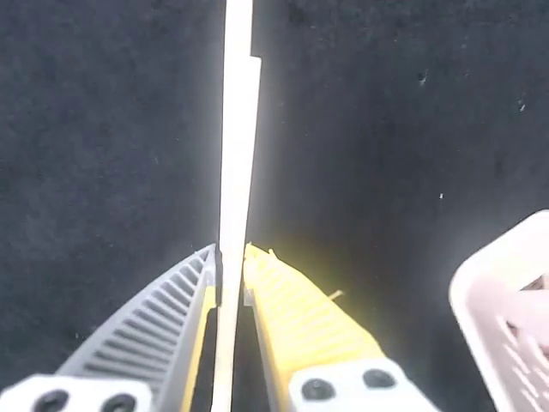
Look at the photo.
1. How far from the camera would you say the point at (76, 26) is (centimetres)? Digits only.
12.2
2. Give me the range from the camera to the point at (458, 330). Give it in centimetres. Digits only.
19.6
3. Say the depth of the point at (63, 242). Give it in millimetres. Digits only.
139
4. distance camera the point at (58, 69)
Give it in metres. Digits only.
0.124
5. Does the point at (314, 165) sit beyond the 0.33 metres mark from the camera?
Nope
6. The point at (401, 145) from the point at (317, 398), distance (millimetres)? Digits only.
115
